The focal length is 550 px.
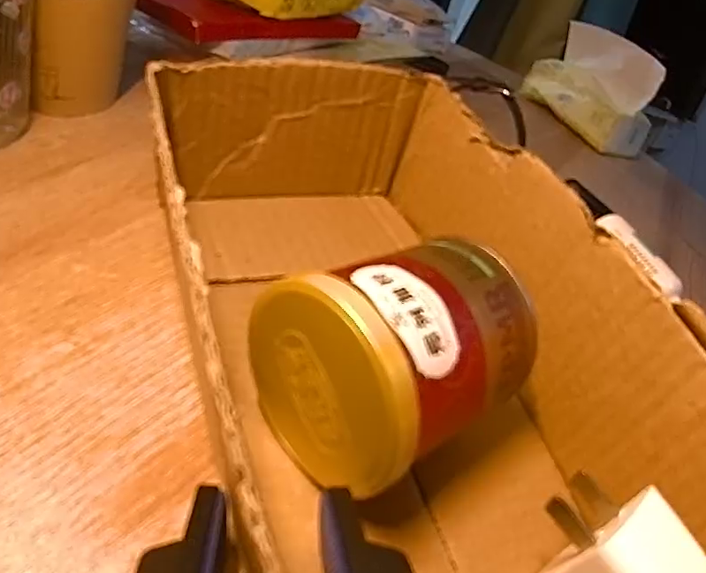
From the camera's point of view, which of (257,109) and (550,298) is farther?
(257,109)

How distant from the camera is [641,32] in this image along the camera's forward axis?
1514 millimetres

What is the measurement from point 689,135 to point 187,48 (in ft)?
6.458

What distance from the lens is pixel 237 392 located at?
0.156 m

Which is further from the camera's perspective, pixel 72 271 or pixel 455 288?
pixel 72 271

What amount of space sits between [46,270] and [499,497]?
17.4 cm

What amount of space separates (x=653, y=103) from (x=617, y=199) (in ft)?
4.006

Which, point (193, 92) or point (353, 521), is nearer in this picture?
point (353, 521)

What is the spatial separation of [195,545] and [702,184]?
87.08 inches

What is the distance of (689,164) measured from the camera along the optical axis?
1.754 m

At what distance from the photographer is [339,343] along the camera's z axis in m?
0.115

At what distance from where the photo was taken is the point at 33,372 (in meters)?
0.141

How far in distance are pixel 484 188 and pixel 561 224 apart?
0.133ft

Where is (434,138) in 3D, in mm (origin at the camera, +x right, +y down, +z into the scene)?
(36, -65, 229)

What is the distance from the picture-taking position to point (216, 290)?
188 mm

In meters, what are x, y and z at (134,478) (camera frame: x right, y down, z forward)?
(-0.057, 0.050, 0.127)

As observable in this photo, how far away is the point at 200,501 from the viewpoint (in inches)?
4.08

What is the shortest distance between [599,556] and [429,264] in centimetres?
8.0

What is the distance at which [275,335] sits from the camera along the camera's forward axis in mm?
131

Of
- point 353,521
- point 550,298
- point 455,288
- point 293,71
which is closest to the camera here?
point 353,521

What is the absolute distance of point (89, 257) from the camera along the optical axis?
0.186m

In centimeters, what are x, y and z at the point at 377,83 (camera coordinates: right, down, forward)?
(1.3, -8.8, 22.3)

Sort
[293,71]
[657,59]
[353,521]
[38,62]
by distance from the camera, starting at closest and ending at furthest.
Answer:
[353,521] < [293,71] < [38,62] < [657,59]
